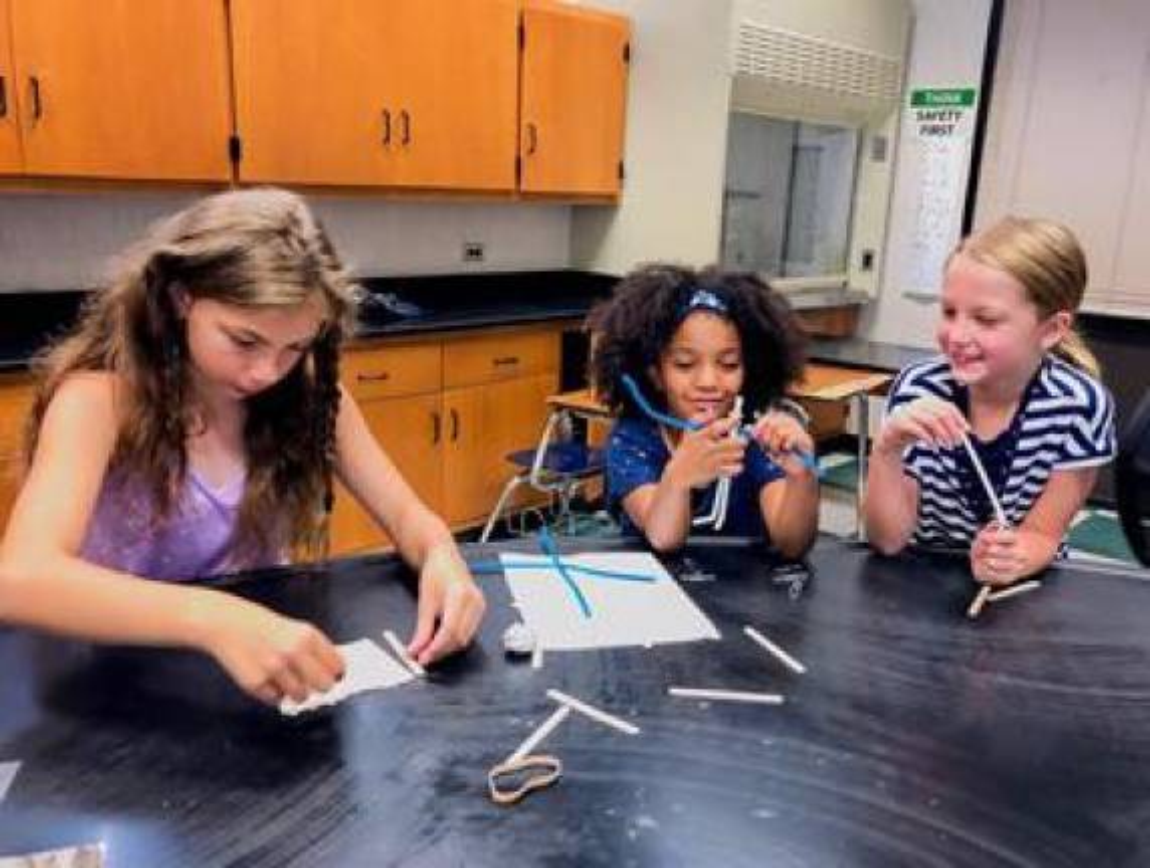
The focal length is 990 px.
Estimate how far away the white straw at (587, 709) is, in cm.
91.4
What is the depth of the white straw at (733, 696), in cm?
95.4
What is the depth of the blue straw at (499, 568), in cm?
126.1
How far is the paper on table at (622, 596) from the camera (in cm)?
114.5
